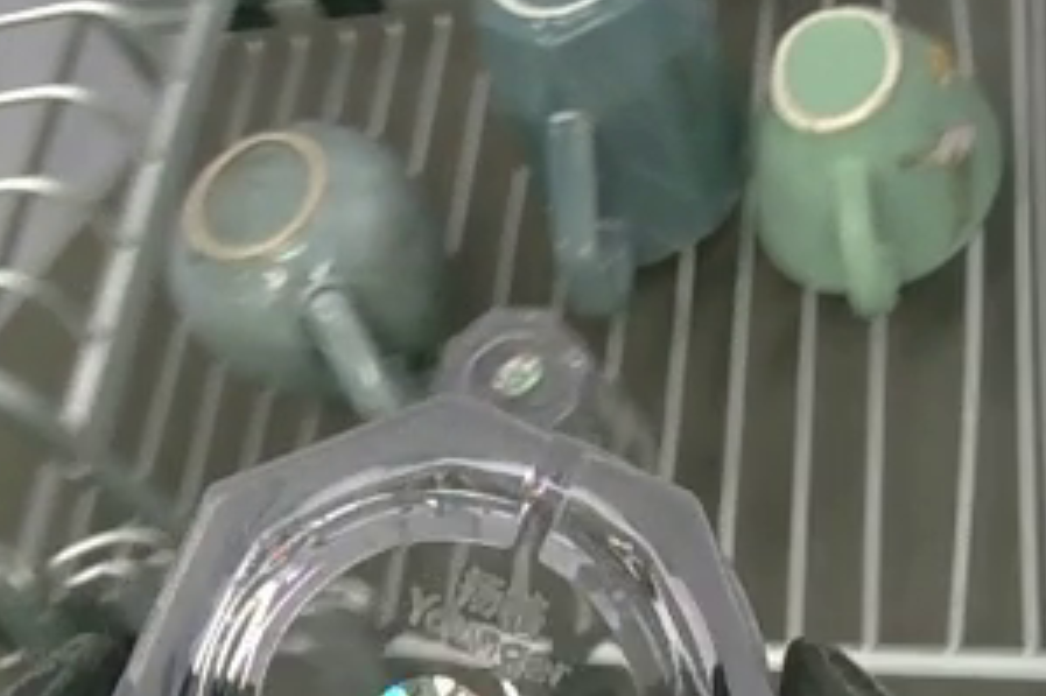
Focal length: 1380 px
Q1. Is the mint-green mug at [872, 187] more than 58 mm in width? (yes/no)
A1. Yes.

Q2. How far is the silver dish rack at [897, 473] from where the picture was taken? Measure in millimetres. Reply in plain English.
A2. The distance between the lens and the silver dish rack at [897, 473] is 482 mm.

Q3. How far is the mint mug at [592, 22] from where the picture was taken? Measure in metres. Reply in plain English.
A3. The distance between the lens and the mint mug at [592, 22] is 0.423 m.

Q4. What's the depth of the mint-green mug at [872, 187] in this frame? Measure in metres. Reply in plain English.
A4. Relative to the camera, the mint-green mug at [872, 187] sits at a depth of 0.438 m.

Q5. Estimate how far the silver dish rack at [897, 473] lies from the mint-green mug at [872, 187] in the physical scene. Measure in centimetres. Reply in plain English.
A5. The distance separating the mint-green mug at [872, 187] and the silver dish rack at [897, 473] is roughly 10.3 cm.

